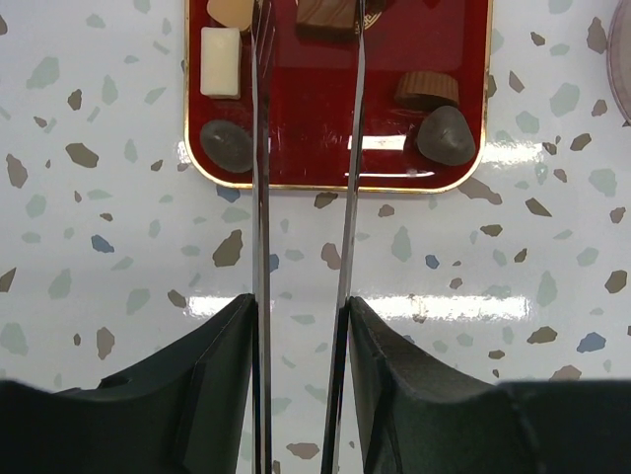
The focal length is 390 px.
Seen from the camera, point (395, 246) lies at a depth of 24 centimetres.
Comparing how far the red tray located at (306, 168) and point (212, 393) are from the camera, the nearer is point (212, 393).
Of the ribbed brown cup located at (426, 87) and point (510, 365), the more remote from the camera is point (510, 365).
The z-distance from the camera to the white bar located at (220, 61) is 21 centimetres.
